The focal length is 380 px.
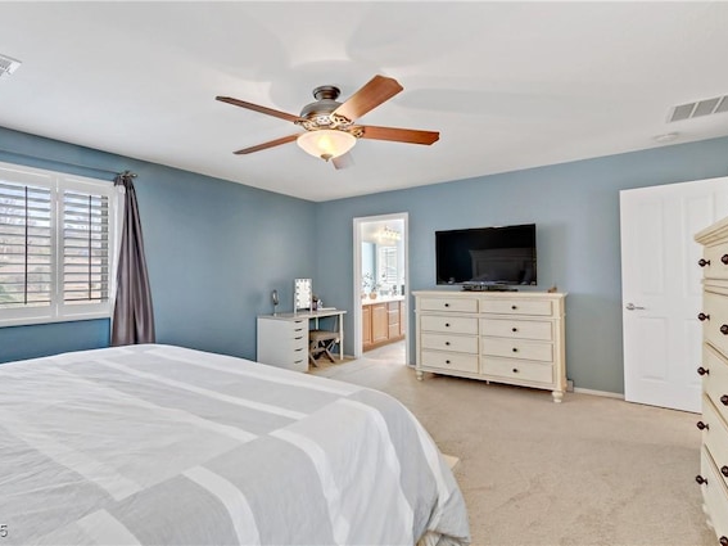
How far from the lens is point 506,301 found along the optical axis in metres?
3.96

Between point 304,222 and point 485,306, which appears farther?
point 304,222

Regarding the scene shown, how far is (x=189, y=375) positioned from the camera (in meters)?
1.85

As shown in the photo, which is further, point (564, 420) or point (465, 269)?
point (465, 269)

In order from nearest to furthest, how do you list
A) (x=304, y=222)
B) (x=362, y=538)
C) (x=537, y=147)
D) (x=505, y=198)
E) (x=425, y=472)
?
(x=362, y=538) < (x=425, y=472) < (x=537, y=147) < (x=505, y=198) < (x=304, y=222)

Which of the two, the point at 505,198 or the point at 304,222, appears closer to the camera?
the point at 505,198

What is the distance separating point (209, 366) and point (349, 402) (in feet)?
3.10

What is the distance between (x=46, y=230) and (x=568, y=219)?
4.84 metres

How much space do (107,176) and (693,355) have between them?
5394 mm

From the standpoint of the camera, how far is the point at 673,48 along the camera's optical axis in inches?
80.2

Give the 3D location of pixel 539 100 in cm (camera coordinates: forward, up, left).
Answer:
(261, 115, -117)

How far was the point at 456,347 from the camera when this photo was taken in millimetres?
4256

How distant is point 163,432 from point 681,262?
13.4 ft

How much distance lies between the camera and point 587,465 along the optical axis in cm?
245

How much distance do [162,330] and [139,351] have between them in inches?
60.2

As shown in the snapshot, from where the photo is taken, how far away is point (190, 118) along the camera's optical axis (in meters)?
2.73

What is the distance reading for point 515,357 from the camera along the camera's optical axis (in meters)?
3.92

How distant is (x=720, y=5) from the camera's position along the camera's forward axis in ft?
5.69

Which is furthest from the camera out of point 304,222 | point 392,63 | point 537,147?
point 304,222

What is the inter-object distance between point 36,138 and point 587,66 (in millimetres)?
3966

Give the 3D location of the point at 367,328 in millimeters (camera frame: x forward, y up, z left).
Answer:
(6159, -892, -50)

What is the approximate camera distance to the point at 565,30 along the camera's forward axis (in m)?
1.86

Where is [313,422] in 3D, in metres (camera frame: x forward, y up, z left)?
(1.27, -0.50, 0.17)
